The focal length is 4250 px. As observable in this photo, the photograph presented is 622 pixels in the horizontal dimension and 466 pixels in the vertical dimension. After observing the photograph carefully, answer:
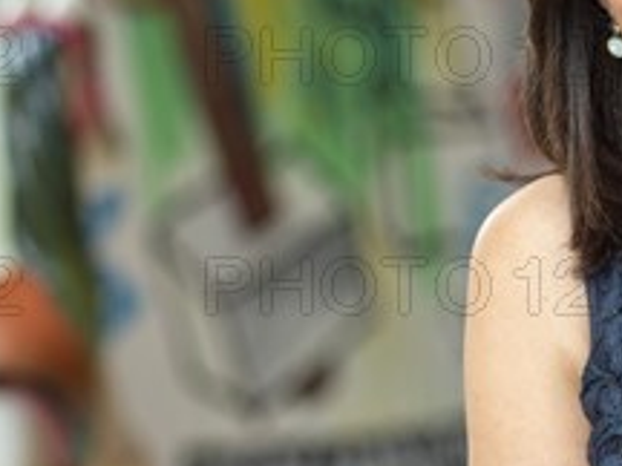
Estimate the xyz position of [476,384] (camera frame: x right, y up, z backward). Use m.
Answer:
(0.12, -0.11, -3.12)

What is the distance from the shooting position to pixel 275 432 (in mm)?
6715

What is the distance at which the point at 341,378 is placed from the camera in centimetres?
684

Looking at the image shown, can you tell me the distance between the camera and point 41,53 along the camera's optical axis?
4719 millimetres

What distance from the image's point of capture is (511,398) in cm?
310

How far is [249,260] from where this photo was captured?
6711 millimetres

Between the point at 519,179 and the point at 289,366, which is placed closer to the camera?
the point at 519,179

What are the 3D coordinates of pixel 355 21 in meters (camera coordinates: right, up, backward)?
(0.07, 0.34, -6.92)

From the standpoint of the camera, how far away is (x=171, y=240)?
259 inches

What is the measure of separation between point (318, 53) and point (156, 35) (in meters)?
0.38

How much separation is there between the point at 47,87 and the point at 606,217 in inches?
66.1

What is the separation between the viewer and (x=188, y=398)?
21.7ft

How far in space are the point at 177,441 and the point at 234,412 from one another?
12cm

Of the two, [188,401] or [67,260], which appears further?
[188,401]

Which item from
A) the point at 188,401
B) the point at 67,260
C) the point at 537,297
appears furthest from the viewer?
the point at 188,401

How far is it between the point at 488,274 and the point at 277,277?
3634 millimetres

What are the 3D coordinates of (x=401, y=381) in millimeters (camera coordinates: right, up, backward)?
(148, -242, -6937)

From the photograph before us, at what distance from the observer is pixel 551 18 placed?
10.1 feet

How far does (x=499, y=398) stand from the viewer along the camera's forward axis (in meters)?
3.10

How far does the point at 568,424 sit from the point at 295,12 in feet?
12.3

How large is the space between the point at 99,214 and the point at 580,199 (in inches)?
132

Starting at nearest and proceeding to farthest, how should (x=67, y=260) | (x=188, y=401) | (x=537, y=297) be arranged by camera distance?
(x=537, y=297) < (x=67, y=260) < (x=188, y=401)

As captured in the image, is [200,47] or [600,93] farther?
[200,47]
